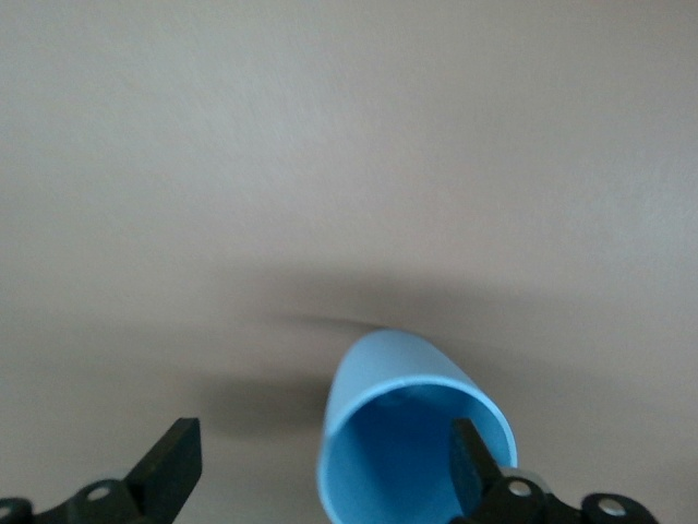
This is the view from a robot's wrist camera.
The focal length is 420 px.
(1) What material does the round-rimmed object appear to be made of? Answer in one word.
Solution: Plastic
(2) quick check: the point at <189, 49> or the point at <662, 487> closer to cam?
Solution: Pretty sure it's the point at <189, 49>.
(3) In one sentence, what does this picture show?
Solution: A light blue cup lies on a plain pale grey surface with its open end facing the camera, between two black gripper fingers, one of which overlaps its opening.
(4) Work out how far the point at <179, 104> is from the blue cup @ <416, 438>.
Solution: Somewhere around 23.3 centimeters.
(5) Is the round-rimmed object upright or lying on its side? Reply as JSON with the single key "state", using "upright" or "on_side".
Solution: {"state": "on_side"}
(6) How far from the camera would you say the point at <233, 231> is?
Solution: That's 25.0 centimeters.
